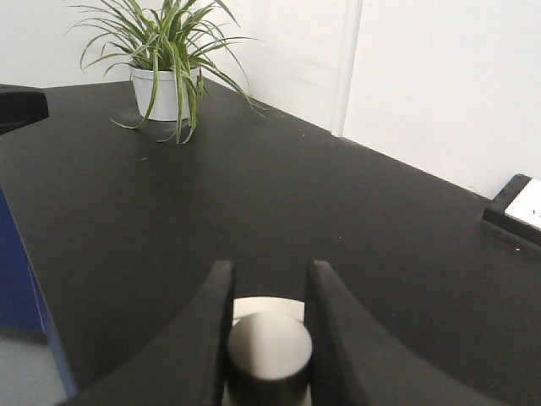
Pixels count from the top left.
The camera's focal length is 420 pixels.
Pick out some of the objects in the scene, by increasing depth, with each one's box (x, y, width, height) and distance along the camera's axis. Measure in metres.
- black plastic object: [0, 85, 49, 49]; 0.311 m
- black plastic object: [483, 174, 58, 71]; 0.708 m
- potted spider plant: [72, 0, 182, 144]; 0.981 m

